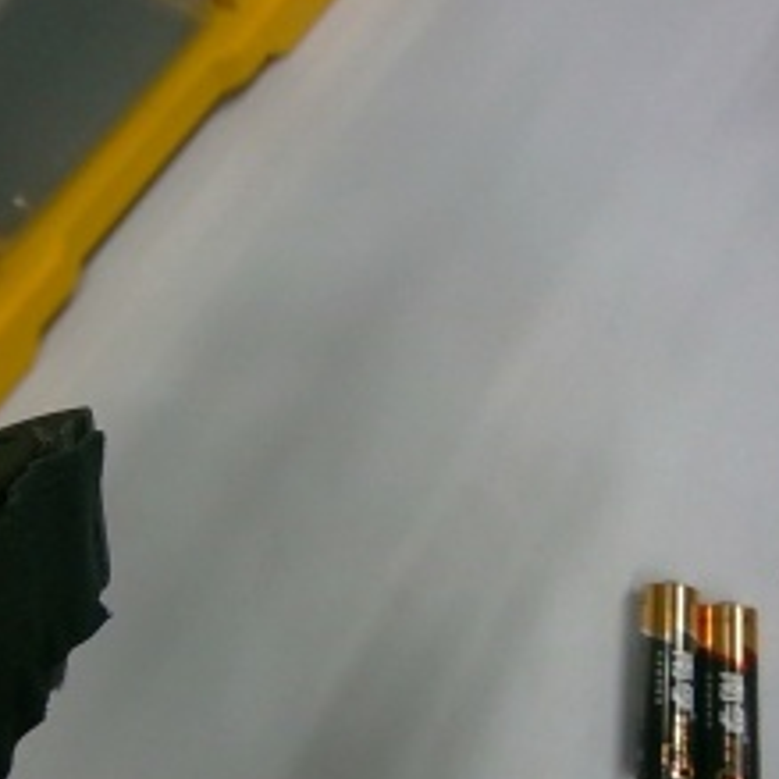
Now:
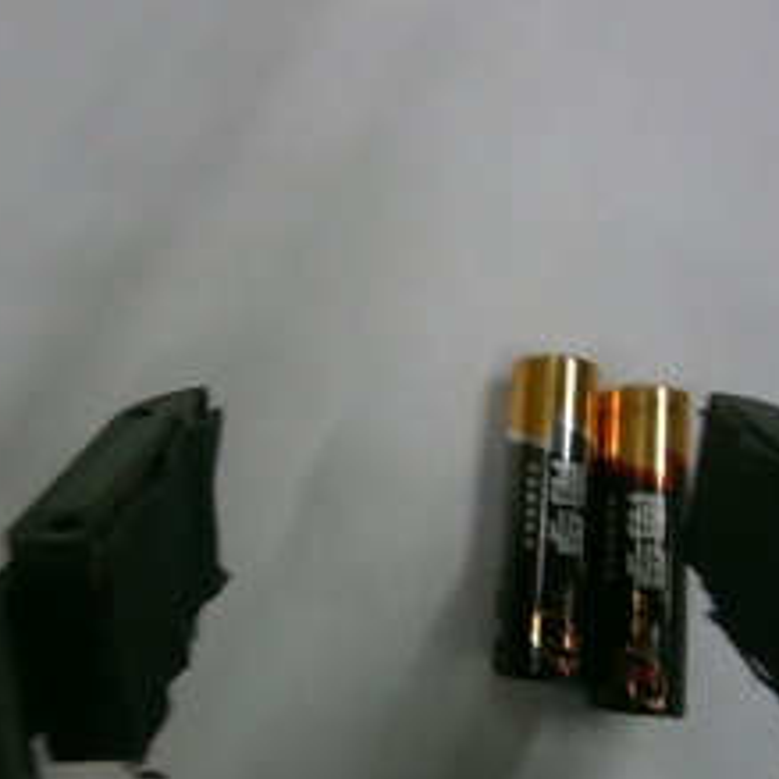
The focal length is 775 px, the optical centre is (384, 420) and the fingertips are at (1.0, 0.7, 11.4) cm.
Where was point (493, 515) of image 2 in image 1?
[634, 682]
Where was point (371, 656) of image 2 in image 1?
[555, 767]
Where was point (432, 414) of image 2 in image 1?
[591, 614]
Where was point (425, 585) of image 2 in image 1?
[589, 724]
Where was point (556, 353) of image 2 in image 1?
[671, 581]
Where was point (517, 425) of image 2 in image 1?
[648, 625]
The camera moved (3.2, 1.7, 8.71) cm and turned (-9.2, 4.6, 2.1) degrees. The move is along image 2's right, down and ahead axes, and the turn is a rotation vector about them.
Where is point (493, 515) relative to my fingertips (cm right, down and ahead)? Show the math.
Match in image 1: (634, 682)
Lens distortion: small
Corrected for the turn = (634, 682) rotated by (9.2, -4.6, -2.1) degrees = (565, 538)
Shift in x = 565 - 493 = 72 px
Pixels from centre = 565 - 384 = 181 px
Depth = (focal length × move right - pixels from centre × move ahead) / shift = (775 × 3.2 - 181 × 8.71) / 72 = (2480 - 1576.51) / 72 = 903.49 / 72 = 12.5 cm
Right of the camera = (x - centre x) × depth / focal length = (493 - 384) × 12.5 / 775 = 1.8 cm
Down from the camera = (y - centre y) × depth / focal length = (515 - 420) × 12.5 / 775 = 1.5 cm
Offset = (right, down, depth) - fingertips = (1.8, 1.5, 12.5) - (1.0, 0.7, 11.4) = (0.8, 0.8, 1.1) cm
Is that point where the fingertips would close? maybe
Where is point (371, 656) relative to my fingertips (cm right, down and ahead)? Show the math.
Match in image 1: (555, 767)
Lens distortion: small
Corrected for the turn = (555, 767) rotated by (9.2, -4.6, -2.1) degrees = (493, 618)
Shift in x = 493 - 371 = 122 px
Pixels from centre = 493 - 384 = 109 px
Depth = (focal length × move right - pixels from centre × move ahead) / shift = (775 × 3.2 - 109 × 8.71) / 122 = (2480 - 949.39) / 122 = 1530.61 / 122 = 12.5 cm
Right of the camera = (x - centre x) × depth / focal length = (371 - 384) × 12.5 / 775 = -0.2 cm
Down from the camera = (y - centre y) × depth / focal length = (656 - 420) × 12.5 / 775 = 3.8 cm
Offset = (right, down, depth) - fingertips = (-0.2, 3.8, 12.5) - (1.0, 0.7, 11.4) = (-1.2, 3.1, 1.1) cm
Is that point where the fingertips would close? no
